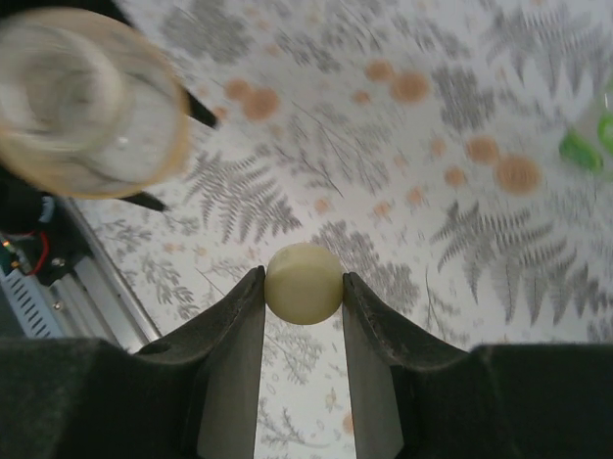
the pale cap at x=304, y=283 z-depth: 138 mm
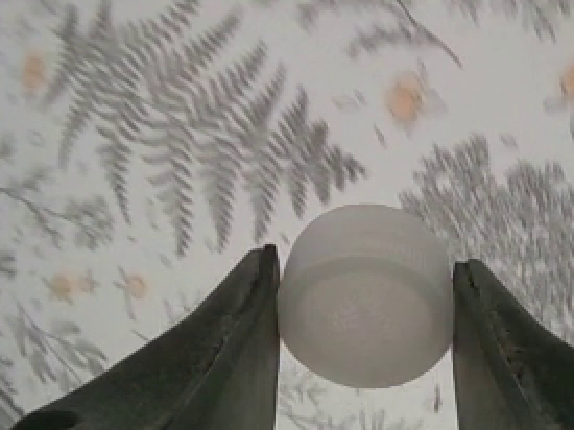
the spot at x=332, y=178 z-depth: 303 mm
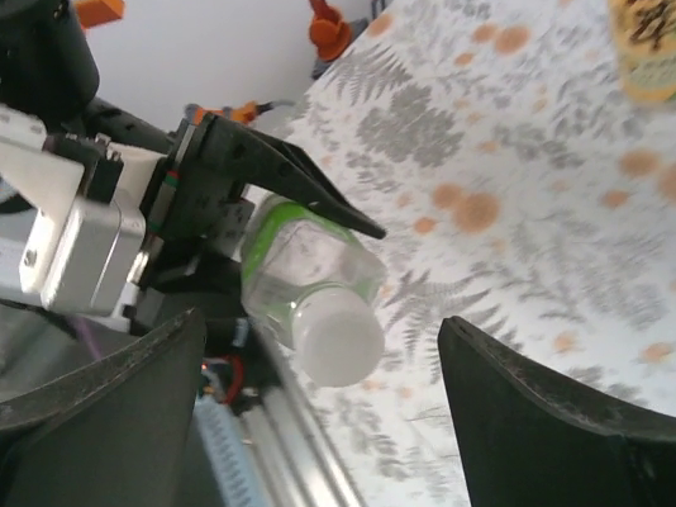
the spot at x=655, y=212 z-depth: 407 mm
